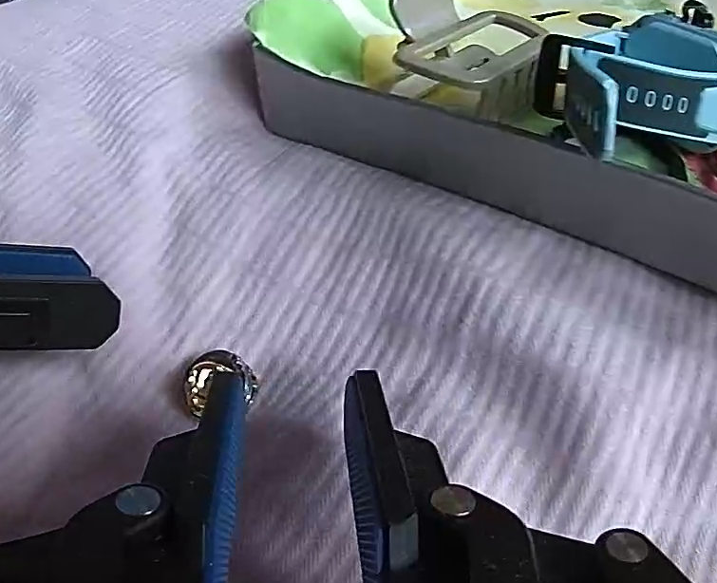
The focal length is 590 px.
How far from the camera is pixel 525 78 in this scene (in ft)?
0.57

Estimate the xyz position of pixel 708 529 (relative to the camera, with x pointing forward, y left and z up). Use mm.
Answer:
(103, -77, -53)

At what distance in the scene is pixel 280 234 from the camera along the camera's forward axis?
0.18m

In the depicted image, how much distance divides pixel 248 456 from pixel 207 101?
142 millimetres

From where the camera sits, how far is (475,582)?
6.6 centimetres

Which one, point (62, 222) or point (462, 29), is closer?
point (62, 222)

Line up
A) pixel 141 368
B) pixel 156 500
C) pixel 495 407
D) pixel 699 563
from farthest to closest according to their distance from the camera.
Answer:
pixel 141 368, pixel 495 407, pixel 699 563, pixel 156 500

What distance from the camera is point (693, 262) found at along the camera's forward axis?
0.13m

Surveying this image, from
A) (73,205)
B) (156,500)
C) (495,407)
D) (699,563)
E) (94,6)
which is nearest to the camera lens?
(156,500)

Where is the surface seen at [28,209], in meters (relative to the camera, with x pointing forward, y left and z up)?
(0.170, 0.109, 0.026)

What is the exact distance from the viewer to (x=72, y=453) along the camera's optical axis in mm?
133

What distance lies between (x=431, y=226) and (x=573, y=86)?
0.06 meters

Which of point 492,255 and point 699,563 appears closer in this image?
point 699,563

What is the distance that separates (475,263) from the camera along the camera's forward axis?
152 millimetres

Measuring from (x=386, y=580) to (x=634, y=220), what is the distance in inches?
4.16

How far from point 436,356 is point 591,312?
0.04 metres

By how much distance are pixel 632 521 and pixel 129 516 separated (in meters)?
0.10

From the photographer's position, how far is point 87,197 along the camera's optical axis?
0.18 m

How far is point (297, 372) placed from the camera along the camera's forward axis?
15.1 cm

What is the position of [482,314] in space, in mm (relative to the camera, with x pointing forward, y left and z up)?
(142, -31, -6)

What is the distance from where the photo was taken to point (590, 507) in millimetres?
113

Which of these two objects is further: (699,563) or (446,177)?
(446,177)

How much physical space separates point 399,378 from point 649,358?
62 mm
